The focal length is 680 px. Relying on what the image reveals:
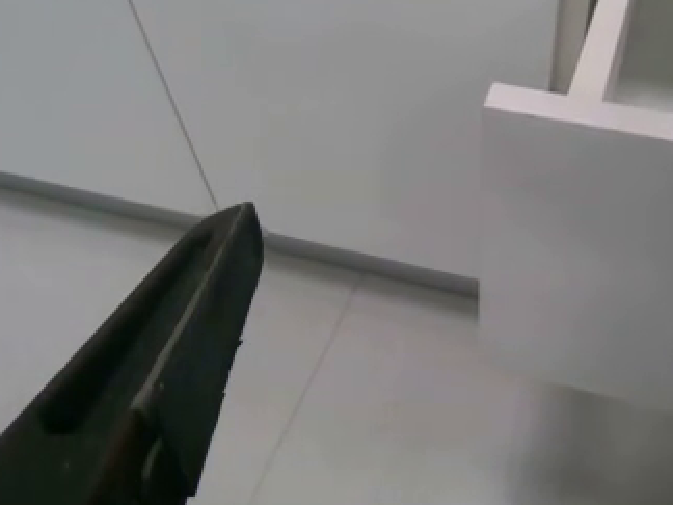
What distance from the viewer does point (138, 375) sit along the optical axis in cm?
9.2

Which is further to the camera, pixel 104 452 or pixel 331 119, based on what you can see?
pixel 331 119

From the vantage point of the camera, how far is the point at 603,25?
373 mm

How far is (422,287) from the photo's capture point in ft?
2.891

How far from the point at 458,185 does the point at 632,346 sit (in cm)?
32.6

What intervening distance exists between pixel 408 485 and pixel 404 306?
0.753 feet

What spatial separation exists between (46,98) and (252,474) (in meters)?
0.468

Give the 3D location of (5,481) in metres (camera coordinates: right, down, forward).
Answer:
(-0.035, 0.024, 0.080)

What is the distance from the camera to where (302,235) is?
812mm

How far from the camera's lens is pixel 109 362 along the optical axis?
0.094m

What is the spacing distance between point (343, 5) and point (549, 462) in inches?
20.16

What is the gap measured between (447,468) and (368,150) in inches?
13.93

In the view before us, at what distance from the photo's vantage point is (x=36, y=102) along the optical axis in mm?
818

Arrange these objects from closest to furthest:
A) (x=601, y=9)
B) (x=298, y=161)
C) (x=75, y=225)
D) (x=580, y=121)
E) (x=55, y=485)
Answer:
1. (x=55, y=485)
2. (x=580, y=121)
3. (x=601, y=9)
4. (x=298, y=161)
5. (x=75, y=225)

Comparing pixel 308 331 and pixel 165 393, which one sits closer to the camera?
pixel 165 393

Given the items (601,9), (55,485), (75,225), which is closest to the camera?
(55,485)

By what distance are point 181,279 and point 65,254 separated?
0.956 m

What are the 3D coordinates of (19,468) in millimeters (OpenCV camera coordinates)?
(-34, 23, 81)

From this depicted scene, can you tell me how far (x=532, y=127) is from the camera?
26.7cm

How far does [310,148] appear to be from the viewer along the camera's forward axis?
695 mm

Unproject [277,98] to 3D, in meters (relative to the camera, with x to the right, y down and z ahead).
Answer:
(-0.053, -0.146, 0.662)

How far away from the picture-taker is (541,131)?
267mm
